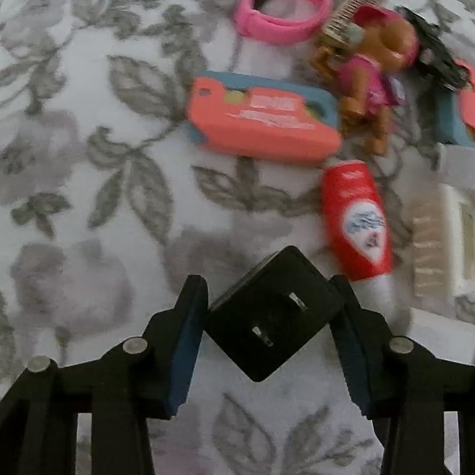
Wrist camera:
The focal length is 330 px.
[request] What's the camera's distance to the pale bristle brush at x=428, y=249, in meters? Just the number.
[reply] 0.142
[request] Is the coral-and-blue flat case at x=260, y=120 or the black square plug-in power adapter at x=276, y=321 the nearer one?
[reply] black square plug-in power adapter
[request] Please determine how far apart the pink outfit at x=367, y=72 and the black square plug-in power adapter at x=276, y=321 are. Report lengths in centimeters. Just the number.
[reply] 12.3
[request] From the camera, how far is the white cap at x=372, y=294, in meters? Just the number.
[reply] 0.138
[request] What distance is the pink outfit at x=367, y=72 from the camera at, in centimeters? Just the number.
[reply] 14.8
